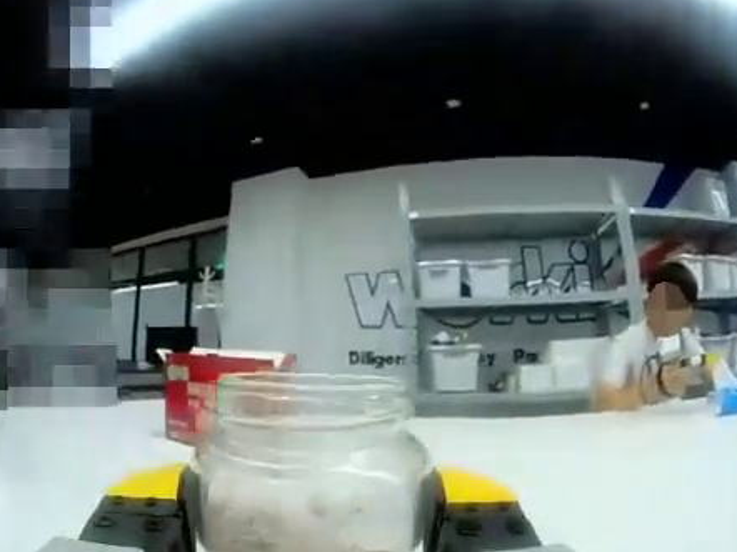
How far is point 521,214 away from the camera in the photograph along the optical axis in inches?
83.39

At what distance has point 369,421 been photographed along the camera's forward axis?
0.291 ft

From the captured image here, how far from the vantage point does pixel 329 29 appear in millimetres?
1694

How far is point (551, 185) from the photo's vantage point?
103.80 inches

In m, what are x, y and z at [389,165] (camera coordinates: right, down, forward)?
(0.205, -0.976, 3.041)

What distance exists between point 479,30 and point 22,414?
258.2cm

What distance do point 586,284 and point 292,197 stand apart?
2.514 metres

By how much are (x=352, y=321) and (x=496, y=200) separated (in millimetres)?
1531

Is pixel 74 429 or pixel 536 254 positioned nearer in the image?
pixel 74 429

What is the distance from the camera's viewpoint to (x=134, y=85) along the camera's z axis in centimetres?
179.5

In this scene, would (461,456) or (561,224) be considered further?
(561,224)

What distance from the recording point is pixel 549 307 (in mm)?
2424

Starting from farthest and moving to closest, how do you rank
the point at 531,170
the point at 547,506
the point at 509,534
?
the point at 531,170 > the point at 547,506 > the point at 509,534

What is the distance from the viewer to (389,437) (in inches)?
3.57

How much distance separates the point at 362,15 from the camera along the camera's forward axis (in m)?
1.608

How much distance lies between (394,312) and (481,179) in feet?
4.370

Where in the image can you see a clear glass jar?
(309, 514)

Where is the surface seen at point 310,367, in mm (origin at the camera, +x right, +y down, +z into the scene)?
(-460, 748, 2785)
